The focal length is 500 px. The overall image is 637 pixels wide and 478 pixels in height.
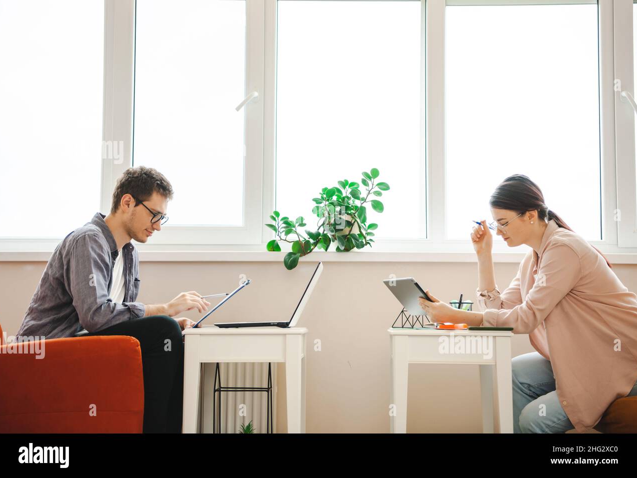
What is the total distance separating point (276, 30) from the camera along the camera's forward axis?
2.59 metres

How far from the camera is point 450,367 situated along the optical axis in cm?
235

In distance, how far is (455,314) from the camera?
6.03 ft

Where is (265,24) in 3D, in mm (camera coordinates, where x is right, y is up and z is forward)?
(-273, 1094, 2578)

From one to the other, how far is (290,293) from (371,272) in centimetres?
39

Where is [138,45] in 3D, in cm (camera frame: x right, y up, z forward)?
(-92, 99, 258)

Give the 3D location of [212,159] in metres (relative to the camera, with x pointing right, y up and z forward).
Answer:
(-0.54, 0.40, 2.56)

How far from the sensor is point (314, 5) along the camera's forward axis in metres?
2.63

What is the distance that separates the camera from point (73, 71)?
2587mm

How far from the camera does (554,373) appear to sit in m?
1.71

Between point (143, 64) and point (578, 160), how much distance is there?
2273 mm

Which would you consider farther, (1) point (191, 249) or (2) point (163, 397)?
(1) point (191, 249)

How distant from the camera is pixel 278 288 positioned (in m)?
2.37

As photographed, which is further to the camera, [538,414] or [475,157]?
[475,157]

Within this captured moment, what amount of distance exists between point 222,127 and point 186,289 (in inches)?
33.0

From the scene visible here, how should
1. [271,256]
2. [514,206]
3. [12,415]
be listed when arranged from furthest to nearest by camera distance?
1. [271,256]
2. [514,206]
3. [12,415]

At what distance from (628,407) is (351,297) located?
1158mm

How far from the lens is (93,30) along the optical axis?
2597 millimetres

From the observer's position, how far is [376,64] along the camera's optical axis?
8.61 ft

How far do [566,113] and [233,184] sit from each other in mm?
1742

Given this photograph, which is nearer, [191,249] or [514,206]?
[514,206]

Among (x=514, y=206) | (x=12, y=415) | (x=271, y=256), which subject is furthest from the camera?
(x=271, y=256)

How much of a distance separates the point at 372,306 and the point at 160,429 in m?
1.09
